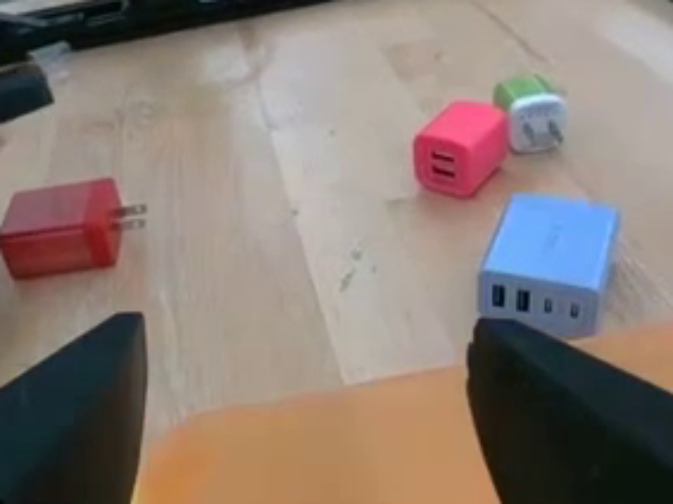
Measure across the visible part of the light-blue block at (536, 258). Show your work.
Actual size ~ 4.5 cm
Edges: (490, 247), (610, 277)
Size in pixels = sqrt((610 - 490)**2 + (277 - 247)**2) = 124 px
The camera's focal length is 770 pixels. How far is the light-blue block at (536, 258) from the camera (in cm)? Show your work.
Depth = focal length * actual size / size in pixels = 770 * 4.5 / 124 = 27.9 cm
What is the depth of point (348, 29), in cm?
58.7
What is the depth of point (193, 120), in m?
0.505
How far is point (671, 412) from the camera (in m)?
0.074
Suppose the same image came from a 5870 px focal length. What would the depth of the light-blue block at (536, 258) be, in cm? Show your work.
Depth = focal length * actual size / size in pixels = 5870 * 4.5 / 124 = 213.0 cm
